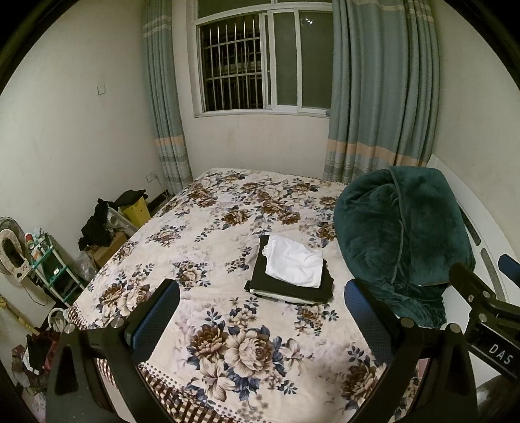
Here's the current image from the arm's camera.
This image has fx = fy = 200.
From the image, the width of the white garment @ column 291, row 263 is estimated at 25 centimetres.
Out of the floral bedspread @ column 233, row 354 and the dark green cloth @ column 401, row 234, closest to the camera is the floral bedspread.
